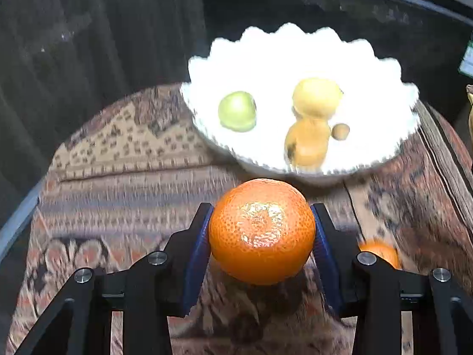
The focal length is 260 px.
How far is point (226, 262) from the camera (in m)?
0.092
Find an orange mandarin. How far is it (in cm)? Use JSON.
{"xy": [262, 230], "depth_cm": 9.2}
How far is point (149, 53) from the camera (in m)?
0.489
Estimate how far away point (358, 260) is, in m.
0.072
